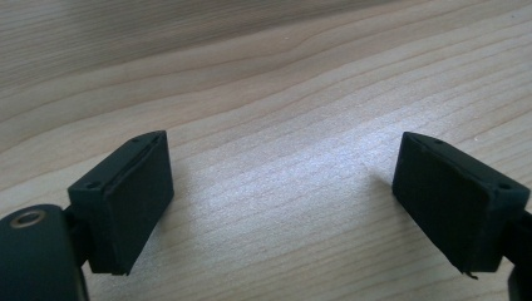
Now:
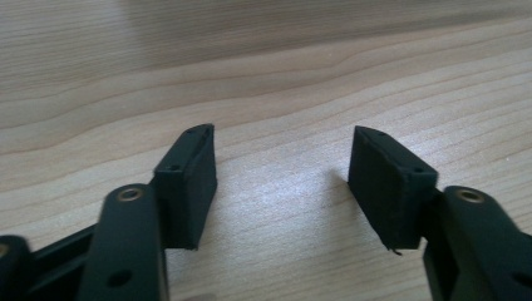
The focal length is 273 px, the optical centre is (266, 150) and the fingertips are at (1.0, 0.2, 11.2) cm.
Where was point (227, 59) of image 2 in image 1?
[174, 52]
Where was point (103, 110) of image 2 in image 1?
[40, 118]
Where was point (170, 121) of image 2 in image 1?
[111, 124]
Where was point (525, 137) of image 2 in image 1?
[495, 113]
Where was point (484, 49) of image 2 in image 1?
[455, 19]
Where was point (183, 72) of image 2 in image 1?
[126, 69]
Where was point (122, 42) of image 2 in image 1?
[61, 41]
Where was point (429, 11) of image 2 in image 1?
out of view
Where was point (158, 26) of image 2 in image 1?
[101, 21]
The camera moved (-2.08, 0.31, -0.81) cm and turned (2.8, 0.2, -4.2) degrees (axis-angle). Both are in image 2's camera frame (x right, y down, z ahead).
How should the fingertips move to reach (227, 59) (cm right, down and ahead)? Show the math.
Same point in image 1: (174, 52)
Lens distortion: small
Corrected for the turn = (174, 52) rotated by (-2.8, -0.2, 4.2) degrees = (181, 60)
Parallax in x = 181 - 227 = -46 px
Pixels from centre = 181 - 266 = -85 px
Depth = (focal length · move right - pixels from centre · move ahead) / parallax = (273 · (-2.08) - (-85) · (-0.81)) / (-46) = (-567.84 - 68.85) / (-46) = -636.69 / (-46) = 13.8 cm
Right of the camera = (x - centre x) · depth / focal length = (227 - 266) · 13.8 / 273 = -2.0 cm
Down from the camera = (y - centre y) · depth / focal length = (59 - 150) · 13.8 / 273 = -4.6 cm
Offset = (right, down, depth) - fingertips = (-2.0, -4.6, 13.8) - (1.0, 0.2, 11.2) = (-3.0, -4.8, 2.6) cm
Between the fingers? no
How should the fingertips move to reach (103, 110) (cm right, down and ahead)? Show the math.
Same point in image 1: (40, 118)
Lens distortion: small
Corrected for the turn = (40, 118) rotated by (-2.8, -0.2, 4.2) degrees = (42, 115)
Parallax in x = 42 - 103 = -61 px
Pixels from centre = 42 - 266 = -224 px
Depth = (focal length · move right - pixels from centre · move ahead) / parallax = (273 · (-2.08) - (-224) · (-0.81)) / (-61) = (-567.84 - 181.44) / (-61) = -749.28 / (-61) = 12.3 cm
Right of the camera = (x - centre x) · depth / focal length = (103 - 266) · 12.3 / 273 = -7.3 cm
Down from the camera = (y - centre y) · depth / focal length = (110 - 150) · 12.3 / 273 = -1.8 cm
Offset = (right, down, depth) - fingertips = (-7.3, -1.8, 12.3) - (1.0, 0.2, 11.2) = (-8.3, -2.0, 1.1) cm
Between the fingers? no
